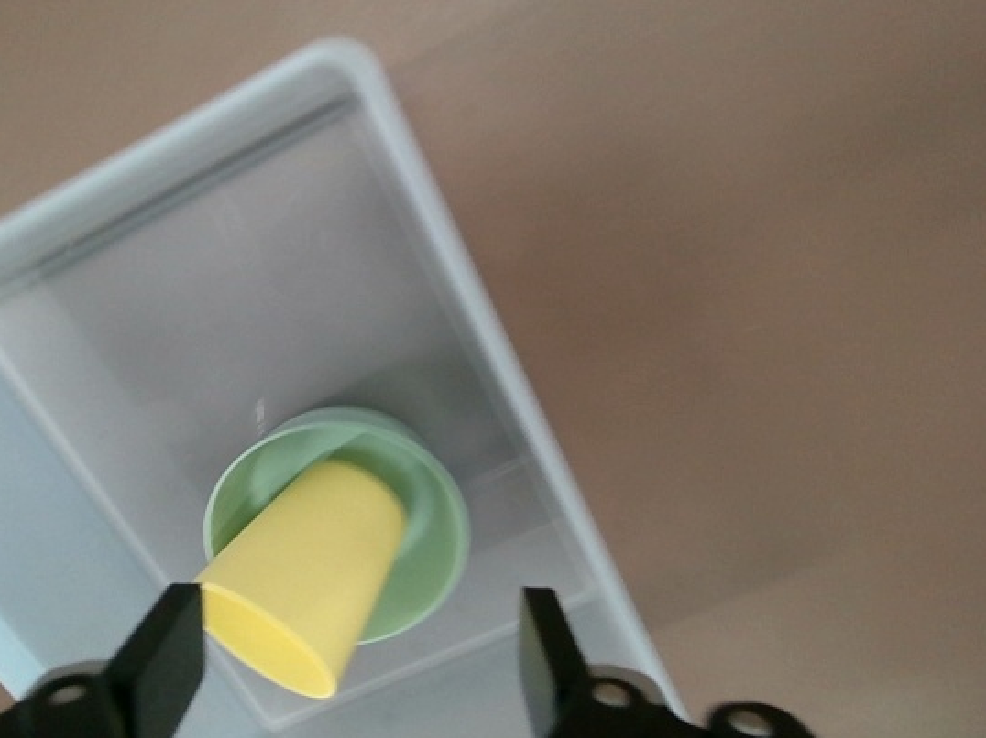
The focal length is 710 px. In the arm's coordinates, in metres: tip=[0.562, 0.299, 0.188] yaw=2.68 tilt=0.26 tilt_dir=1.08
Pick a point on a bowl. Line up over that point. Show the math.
Bowl: at (429, 530)
Spot straight below the gripper: (387, 337)
Gap right in the picture ≈ 0.019 m
Gap up in the picture ≈ -0.091 m
Picture right, in the arm's axes = (cos(yaw), sin(yaw)) = (cos(2.68), sin(2.68)) = (-0.895, 0.445)
Picture up, in the arm's axes = (-sin(yaw), cos(yaw)) = (-0.445, -0.895)
Move = gap right × picture right + gap up × picture up = 0.019 × (-0.895, 0.445) + (-0.091) × (-0.445, -0.895) = (0.023, 0.090) m
Goal = tip + move = (0.562, 0.299) + (0.023, 0.090) = (0.585, 0.389) m
Length of the move = √(0.023² + 0.090²) = 0.093 m
Lined up before the move (within 0.02 m)? 0.093 ≥ 0.02, so no
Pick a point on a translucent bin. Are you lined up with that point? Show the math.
Translucent bin: at (438, 290)
Spot straight below the gripper: (387, 337)
Gap right in the picture ≈ 0.026 m
Gap up in the picture ≈ 0.023 m
Picture right, in the arm's axes = (cos(yaw), sin(yaw)) = (cos(2.68), sin(2.68)) = (-0.895, 0.445)
Picture up, in the arm's axes = (-sin(yaw), cos(yaw)) = (-0.445, -0.895)
Move = gap right × picture right + gap up × picture up = 0.026 × (-0.895, 0.445) + 0.023 × (-0.445, -0.895) = (-0.034, -0.009) m
Goal = tip + move = (0.562, 0.299) + (-0.034, -0.009) = (0.528, 0.290) m
Length of the move = √((-0.034)² + (-0.009)²) = 0.035 m
Lined up (within 0.02 m)? 0.035 ≥ 0.02, so no
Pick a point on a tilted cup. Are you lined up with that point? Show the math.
Tilted cup: at (301, 577)
Spot straight below the gripper: (387, 337)
Gap right in the picture ≈ -0.030 m
Gap up in the picture ≈ -0.056 m
Picture right, in the arm's axes = (cos(yaw), sin(yaw)) = (cos(2.68), sin(2.68)) = (-0.895, 0.445)
Picture up, in the arm's axes = (-sin(yaw), cos(yaw)) = (-0.445, -0.895)
Move = gap right × picture right + gap up × picture up = -0.030 × (-0.895, 0.445) + (-0.056) × (-0.445, -0.895) = (0.052, 0.037) m
Goal = tip + move = (0.562, 0.299) + (0.052, 0.037) = (0.614, 0.336) m
Length of the move = √(0.052² + 0.037²) = 0.064 m
Lined up (within 0.02 m)? 0.064 ≥ 0.02, so no
